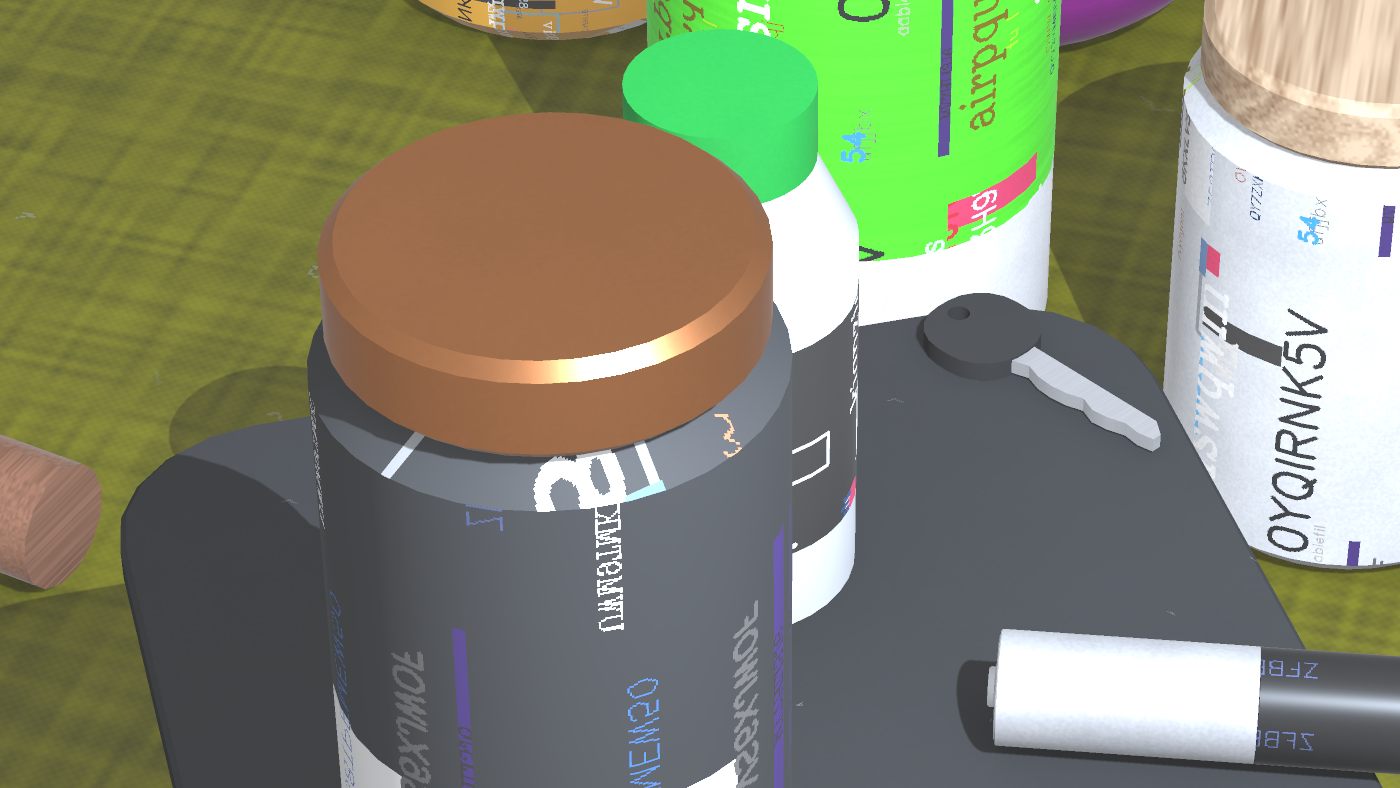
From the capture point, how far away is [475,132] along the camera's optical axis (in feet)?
1.885

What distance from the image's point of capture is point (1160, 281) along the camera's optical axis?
985mm

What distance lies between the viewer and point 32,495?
2.919 feet

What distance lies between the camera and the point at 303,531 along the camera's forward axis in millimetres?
736

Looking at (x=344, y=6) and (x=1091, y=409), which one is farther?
(x=344, y=6)

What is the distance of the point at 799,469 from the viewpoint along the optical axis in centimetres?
69.7

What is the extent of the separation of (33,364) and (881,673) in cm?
31.7

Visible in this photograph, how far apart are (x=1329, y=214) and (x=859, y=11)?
106 mm

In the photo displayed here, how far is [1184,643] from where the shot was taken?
68.5cm

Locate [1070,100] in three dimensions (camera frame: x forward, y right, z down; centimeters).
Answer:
(104.2, 8.8, -6.9)

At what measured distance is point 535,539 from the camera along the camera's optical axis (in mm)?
547

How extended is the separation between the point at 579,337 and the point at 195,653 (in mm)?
192

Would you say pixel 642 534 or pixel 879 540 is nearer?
pixel 642 534

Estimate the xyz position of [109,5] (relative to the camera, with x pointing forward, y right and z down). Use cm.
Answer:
(107.9, -14.5, -9.5)

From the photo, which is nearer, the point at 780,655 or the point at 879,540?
the point at 780,655

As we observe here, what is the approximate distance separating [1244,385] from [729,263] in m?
0.346

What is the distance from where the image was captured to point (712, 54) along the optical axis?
0.680 metres

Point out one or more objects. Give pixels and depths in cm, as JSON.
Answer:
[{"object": "battery", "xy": [1196, 701], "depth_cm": 67.8}]
